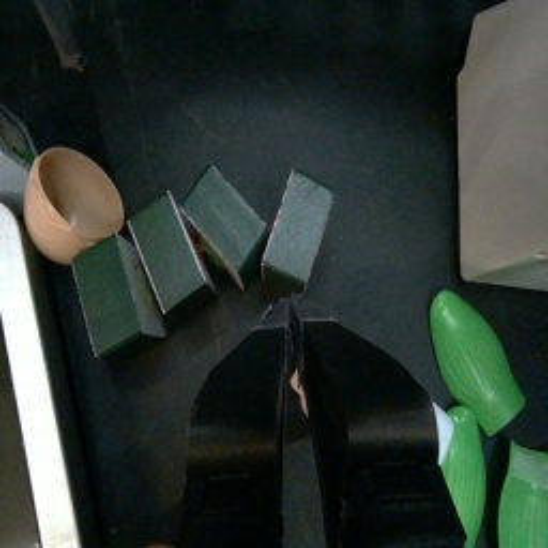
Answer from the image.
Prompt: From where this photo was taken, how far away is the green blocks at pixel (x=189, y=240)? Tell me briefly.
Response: Around 14.6 centimeters.

